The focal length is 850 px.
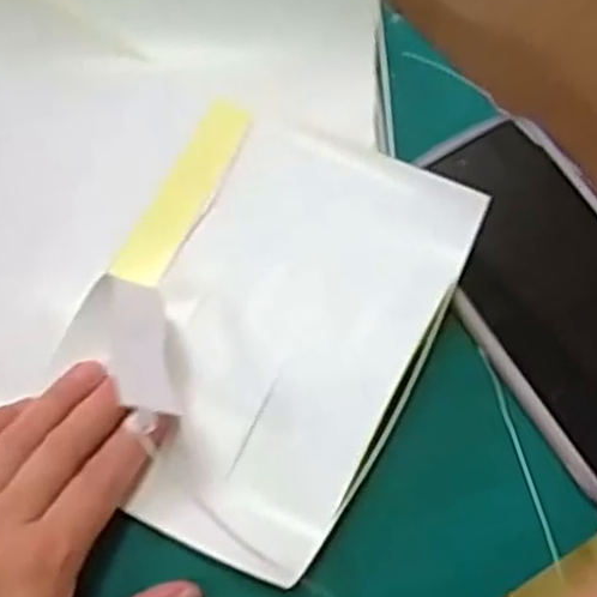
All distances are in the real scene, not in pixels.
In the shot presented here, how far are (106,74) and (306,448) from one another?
208 millimetres

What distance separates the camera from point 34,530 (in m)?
0.308

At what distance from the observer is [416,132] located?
433 millimetres

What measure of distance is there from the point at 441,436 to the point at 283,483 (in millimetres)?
72

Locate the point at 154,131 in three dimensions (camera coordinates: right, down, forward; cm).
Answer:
(-7.0, -8.1, 40.8)

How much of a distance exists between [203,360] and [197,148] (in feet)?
0.330

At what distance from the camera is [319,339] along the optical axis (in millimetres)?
357

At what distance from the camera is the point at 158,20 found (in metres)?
0.413

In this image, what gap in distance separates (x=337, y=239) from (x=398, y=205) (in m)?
0.030

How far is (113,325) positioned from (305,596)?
0.132 m

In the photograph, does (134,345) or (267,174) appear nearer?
(134,345)

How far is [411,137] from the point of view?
1.419 ft

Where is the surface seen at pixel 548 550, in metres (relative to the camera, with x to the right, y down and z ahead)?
(0.100, 0.101, 0.349)

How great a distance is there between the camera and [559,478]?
0.355 m

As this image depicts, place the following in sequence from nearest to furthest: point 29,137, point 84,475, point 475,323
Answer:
1. point 84,475
2. point 475,323
3. point 29,137

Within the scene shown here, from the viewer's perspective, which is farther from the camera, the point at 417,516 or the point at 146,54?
the point at 146,54

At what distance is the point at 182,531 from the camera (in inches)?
12.96

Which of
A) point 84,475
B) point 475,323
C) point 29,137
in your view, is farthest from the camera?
point 29,137

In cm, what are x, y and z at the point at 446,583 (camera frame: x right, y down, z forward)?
(5.9, 11.3, 34.5)

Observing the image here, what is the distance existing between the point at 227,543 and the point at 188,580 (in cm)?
2.7

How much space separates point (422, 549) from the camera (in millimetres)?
348

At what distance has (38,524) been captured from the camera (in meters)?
0.309

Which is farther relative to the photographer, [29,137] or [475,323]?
[29,137]
